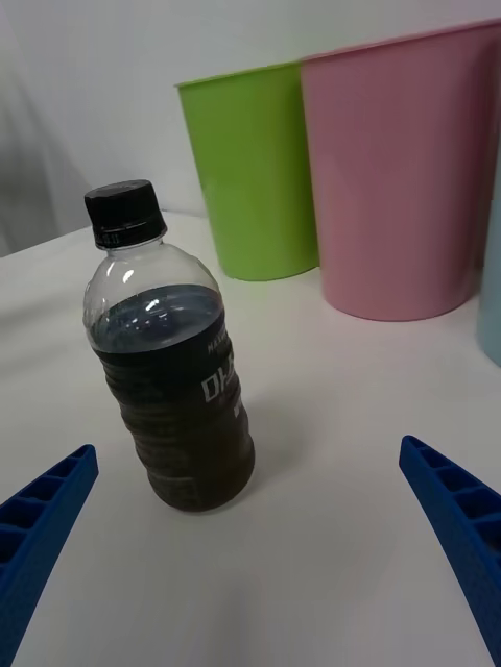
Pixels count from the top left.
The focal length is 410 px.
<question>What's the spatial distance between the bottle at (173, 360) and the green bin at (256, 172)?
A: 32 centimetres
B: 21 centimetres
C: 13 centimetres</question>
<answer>A</answer>
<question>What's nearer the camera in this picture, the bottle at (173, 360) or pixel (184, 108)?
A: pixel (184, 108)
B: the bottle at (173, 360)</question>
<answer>B</answer>
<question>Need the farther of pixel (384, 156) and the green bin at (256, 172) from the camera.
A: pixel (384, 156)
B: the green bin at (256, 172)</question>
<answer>B</answer>
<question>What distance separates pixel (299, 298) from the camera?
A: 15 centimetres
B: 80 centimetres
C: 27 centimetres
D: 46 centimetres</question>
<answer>D</answer>
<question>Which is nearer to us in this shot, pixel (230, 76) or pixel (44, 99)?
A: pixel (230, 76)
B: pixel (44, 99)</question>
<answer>A</answer>
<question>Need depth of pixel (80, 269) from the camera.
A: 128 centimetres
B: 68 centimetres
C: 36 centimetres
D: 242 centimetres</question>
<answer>B</answer>
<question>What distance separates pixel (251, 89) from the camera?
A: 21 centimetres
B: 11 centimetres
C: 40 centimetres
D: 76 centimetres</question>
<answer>C</answer>
